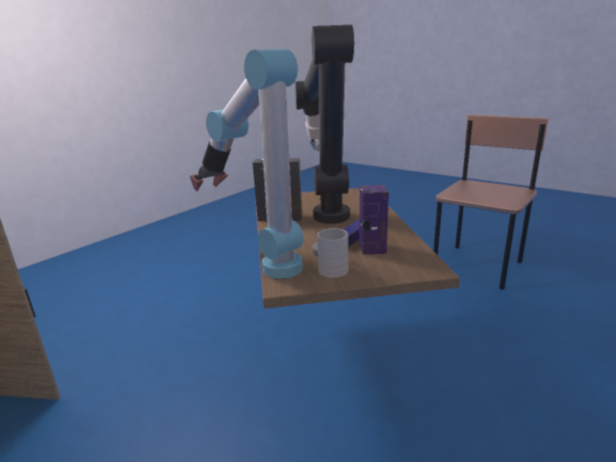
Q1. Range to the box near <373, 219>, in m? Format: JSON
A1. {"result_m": 1.17}

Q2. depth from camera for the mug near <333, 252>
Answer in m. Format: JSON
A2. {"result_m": 1.07}

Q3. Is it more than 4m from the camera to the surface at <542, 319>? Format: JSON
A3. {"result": false}

